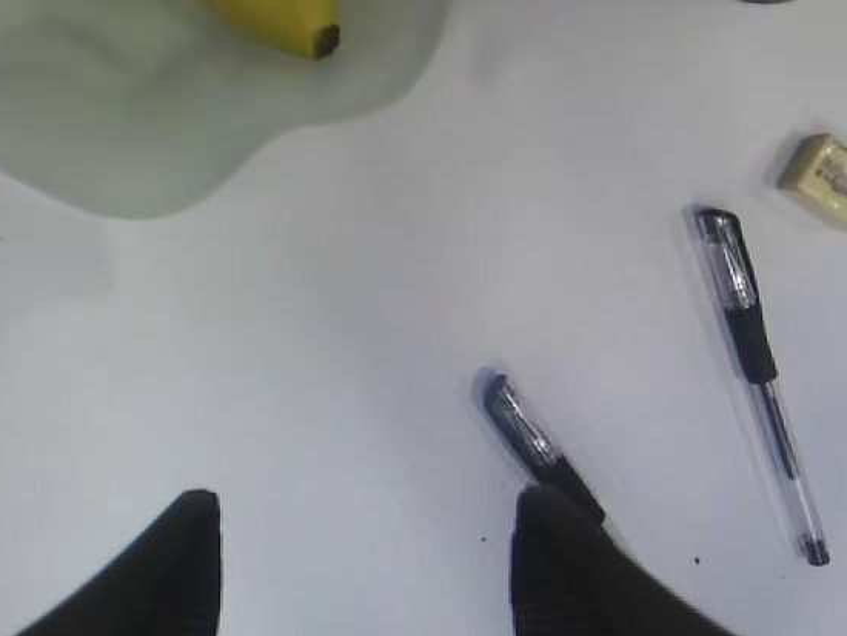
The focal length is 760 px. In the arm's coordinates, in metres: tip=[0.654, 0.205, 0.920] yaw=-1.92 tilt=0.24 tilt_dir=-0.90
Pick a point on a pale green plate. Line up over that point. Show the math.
Pale green plate: pixel (93, 123)
Where the gripper would land: (312, 369)
Error right in the image ≈ -0.067 m
Error up in the image ≈ 0.079 m
Image right, in the arm's axes = (cos(yaw), sin(yaw)) = (cos(-1.92), sin(-1.92)) = (-0.342, -0.940)
Image up, in the arm's axes = (-sin(yaw), cos(yaw)) = (0.940, -0.342)
Move = error right * image right + error up * image up = -0.067 * (-0.342, -0.940) + 0.079 * (0.940, -0.342) = (0.097, 0.036) m
Target = tip + move = (0.654, 0.205) + (0.097, 0.036) = (0.751, 0.241) m
Distance to move = sqrt(0.097^2 + 0.036^2) = 0.103 m
Lined up to begin with (within 0.02 m)? 0.103 >= 0.02, so no
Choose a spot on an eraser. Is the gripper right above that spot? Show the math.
Eraser: pixel (820, 171)
Where the gripper would land: (312, 369)
Error right in the image ≈ 0.175 m
Error up in the image ≈ 0.069 m
Image right, in the arm's axes = (cos(yaw), sin(yaw)) = (cos(-1.92), sin(-1.92)) = (-0.342, -0.940)
Image up, in the arm's axes = (-sin(yaw), cos(yaw)) = (0.940, -0.342)
Move = error right * image right + error up * image up = 0.175 * (-0.342, -0.940) + 0.069 * (0.940, -0.342) = (0.005, -0.188) m
Target = tip + move = (0.654, 0.205) + (0.005, -0.188) = (0.659, 0.017) m
Distance to move = sqrt(0.005^2 + (-0.188)^2) = 0.188 m
Lined up (within 0.02 m)? 0.188 >= 0.02, so no
